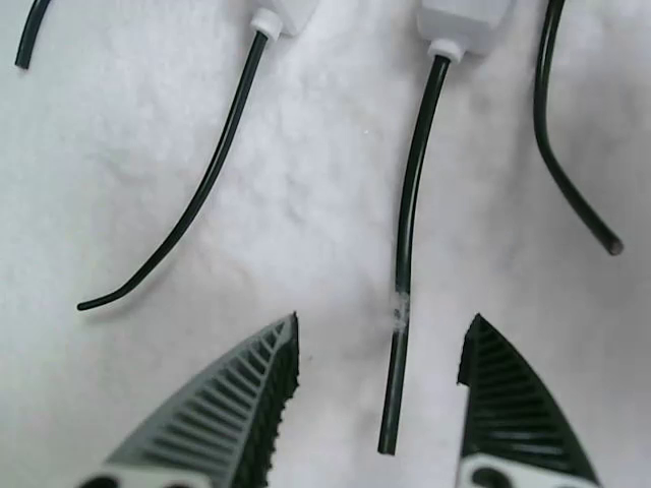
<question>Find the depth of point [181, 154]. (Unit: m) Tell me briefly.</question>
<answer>It's about 0.168 m away.</answer>
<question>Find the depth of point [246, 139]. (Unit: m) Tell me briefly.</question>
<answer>It's about 0.163 m away.</answer>
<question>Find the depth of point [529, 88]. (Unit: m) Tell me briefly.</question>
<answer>It's about 0.143 m away.</answer>
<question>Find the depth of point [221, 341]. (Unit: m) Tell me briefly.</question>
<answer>It's about 0.161 m away.</answer>
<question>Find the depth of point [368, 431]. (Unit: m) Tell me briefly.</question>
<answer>It's about 0.149 m away.</answer>
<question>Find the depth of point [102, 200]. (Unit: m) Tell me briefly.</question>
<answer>It's about 0.175 m away.</answer>
